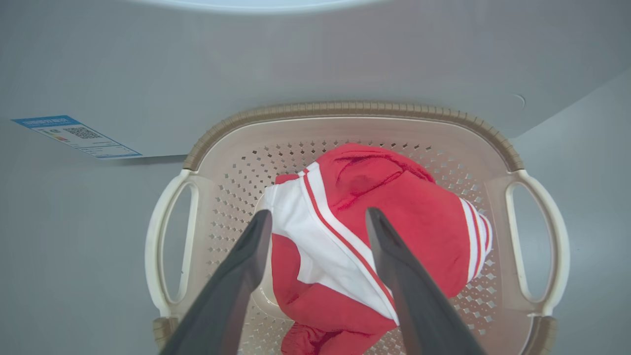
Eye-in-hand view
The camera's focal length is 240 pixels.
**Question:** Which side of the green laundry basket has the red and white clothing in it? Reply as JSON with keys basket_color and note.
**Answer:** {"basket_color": "off-white or beige", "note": "The basket isn't green; the red and white clothing lies around its middle."}

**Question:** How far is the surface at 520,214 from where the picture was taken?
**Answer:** about 333 mm

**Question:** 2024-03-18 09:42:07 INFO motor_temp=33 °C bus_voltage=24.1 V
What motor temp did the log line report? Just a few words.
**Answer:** 33 °C

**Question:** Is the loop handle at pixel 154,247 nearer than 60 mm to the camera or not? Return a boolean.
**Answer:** false

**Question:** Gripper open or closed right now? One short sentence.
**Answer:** The gripper is open, with a gap between its two fingers.

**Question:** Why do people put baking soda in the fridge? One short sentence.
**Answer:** It helps absorb unpleasant food odors.

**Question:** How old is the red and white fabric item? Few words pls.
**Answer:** Can't tell from a photo.

